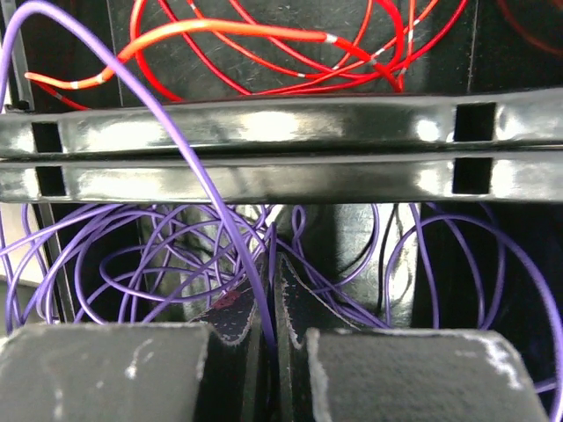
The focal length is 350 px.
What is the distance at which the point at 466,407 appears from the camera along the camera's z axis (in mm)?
30

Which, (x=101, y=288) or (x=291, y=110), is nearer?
(x=291, y=110)

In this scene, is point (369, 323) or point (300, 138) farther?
point (369, 323)

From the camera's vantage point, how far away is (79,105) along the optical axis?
12.9 centimetres

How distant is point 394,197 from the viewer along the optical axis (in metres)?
0.067

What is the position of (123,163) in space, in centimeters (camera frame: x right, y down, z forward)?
(-3.4, -1.1, 7.4)

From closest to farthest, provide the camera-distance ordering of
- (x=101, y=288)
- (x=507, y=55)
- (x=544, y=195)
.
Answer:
(x=544, y=195)
(x=507, y=55)
(x=101, y=288)

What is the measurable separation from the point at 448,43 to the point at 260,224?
99mm

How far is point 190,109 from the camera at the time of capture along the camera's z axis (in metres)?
0.069

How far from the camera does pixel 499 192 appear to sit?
6.4 centimetres

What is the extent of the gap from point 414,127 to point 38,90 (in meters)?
0.119

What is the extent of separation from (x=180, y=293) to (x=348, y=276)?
0.263 ft

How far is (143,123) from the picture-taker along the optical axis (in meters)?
0.071

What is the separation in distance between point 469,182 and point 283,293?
5.7 cm

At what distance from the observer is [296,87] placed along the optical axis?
0.133 meters

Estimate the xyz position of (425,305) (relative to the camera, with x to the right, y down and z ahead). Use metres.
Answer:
(0.062, 0.040, 0.148)

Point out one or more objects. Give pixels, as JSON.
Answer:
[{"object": "red cables", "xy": [264, 39]}]

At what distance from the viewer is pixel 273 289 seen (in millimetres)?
104
